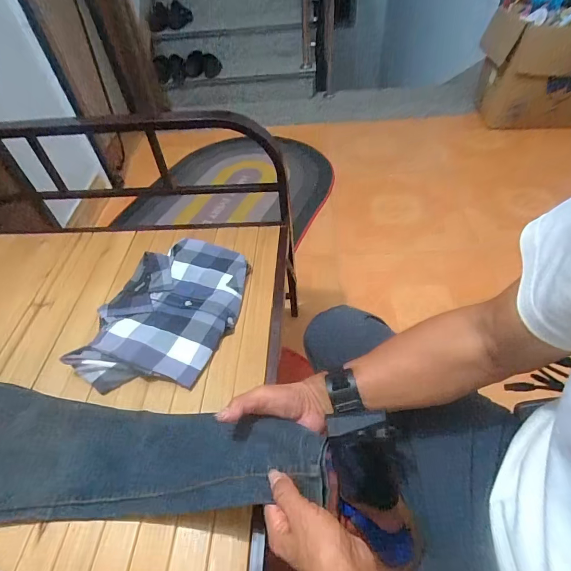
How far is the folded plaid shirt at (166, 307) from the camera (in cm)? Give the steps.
Opposite edges: (217, 245), (101, 394)
True size ≈ 36.2 cm
Apparent size = √((217 − 101)² + (394 − 245)²) = 189 px
Focal length ≈ 370 px
Depth = focal length × true size / apparent size = 370 × 36.2 / 189 = 70.9 cm
